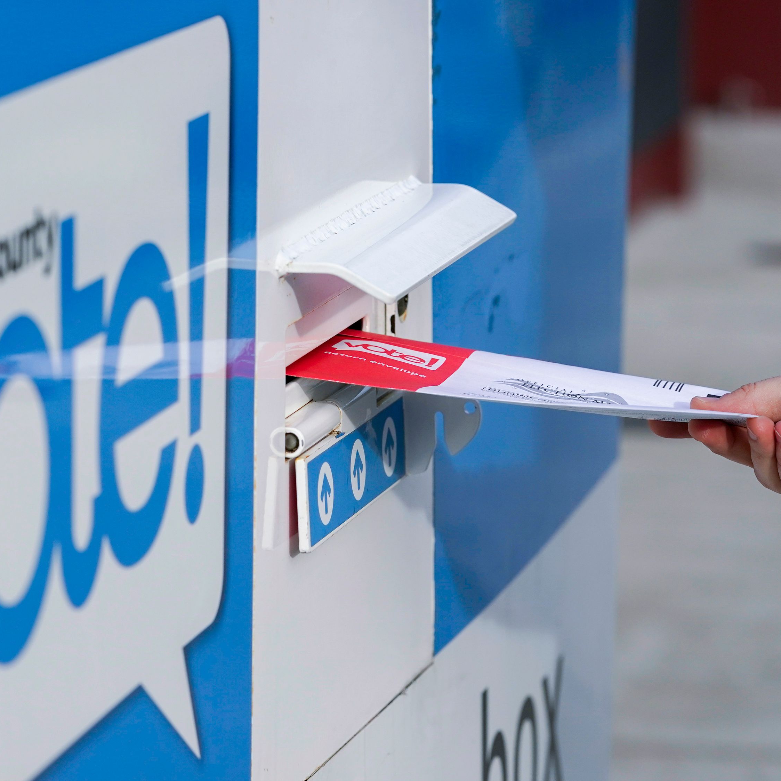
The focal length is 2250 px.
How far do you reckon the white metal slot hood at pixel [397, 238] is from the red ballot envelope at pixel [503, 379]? 8.3 centimeters
